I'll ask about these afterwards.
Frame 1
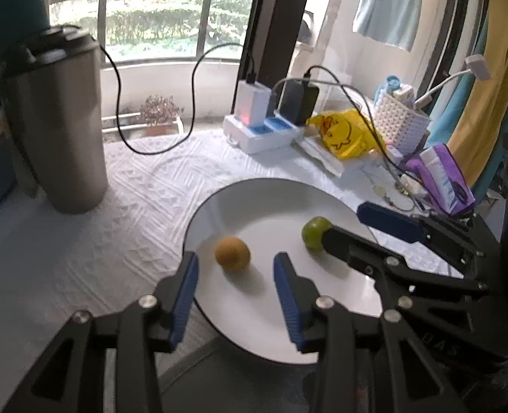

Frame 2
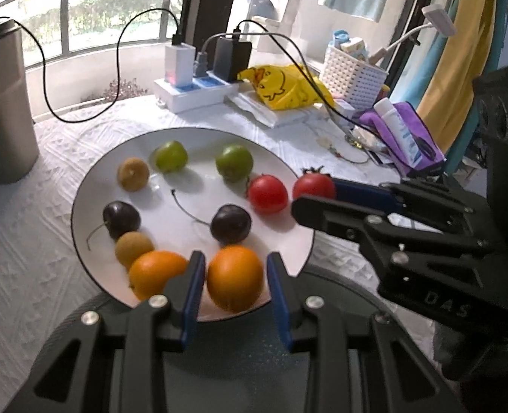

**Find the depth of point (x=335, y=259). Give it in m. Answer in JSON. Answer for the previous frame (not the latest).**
{"estimate_m": 0.210}

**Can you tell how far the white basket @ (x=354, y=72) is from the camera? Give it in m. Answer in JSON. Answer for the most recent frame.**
{"estimate_m": 0.320}

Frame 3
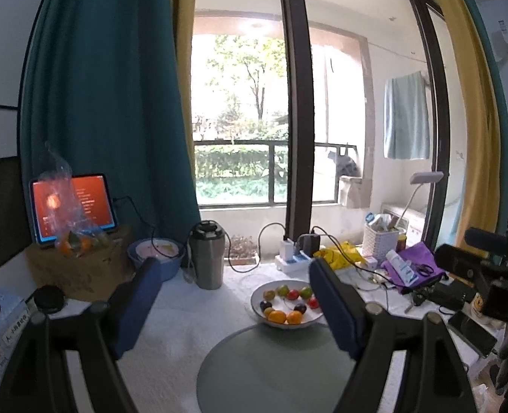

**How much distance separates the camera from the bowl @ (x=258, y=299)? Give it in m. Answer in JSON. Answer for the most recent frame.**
{"estimate_m": 0.517}

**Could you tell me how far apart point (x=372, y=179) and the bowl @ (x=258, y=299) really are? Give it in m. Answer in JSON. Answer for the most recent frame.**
{"estimate_m": 2.261}

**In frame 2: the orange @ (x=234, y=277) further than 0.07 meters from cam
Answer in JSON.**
{"estimate": true}

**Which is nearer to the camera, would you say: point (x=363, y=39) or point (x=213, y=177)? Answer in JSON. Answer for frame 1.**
{"estimate": "point (x=213, y=177)"}

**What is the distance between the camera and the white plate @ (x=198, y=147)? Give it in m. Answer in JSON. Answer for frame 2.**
{"estimate_m": 0.212}

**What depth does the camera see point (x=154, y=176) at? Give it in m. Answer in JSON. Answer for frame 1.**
{"estimate_m": 0.242}

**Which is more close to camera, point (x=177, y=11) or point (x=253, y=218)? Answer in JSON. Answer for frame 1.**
{"estimate": "point (x=253, y=218)"}

